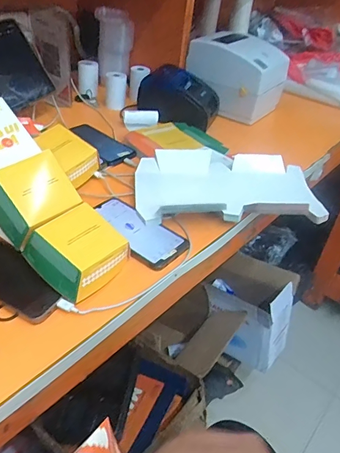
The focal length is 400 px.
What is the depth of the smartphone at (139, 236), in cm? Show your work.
Edge pixels: (95, 208), (176, 257)
Physical size across the view ≈ 15.0 cm
Apparent size = √((176 − 95)² + (257 − 208)²) = 95 px
Distance = focal length × physical size ÷ apparent size = 400 × 15.0 ÷ 95 = 63.2 cm
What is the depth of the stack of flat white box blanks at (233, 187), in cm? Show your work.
Edge pixels: (135, 207), (326, 209)
Physical size across the view ≈ 34.0 cm
Apparent size = √((326 − 135)² + (209 − 207)²) = 191 px
Distance = focal length × physical size ÷ apparent size = 400 × 34.0 ÷ 191 = 71.2 cm
